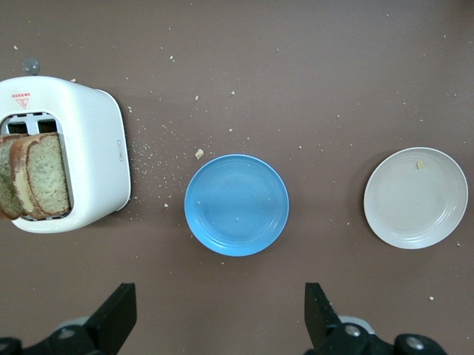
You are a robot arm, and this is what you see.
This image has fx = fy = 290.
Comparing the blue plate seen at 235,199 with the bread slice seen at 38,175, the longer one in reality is the blue plate.
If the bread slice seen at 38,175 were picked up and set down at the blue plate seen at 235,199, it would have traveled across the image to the right.
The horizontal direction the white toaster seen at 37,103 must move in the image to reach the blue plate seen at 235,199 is right.
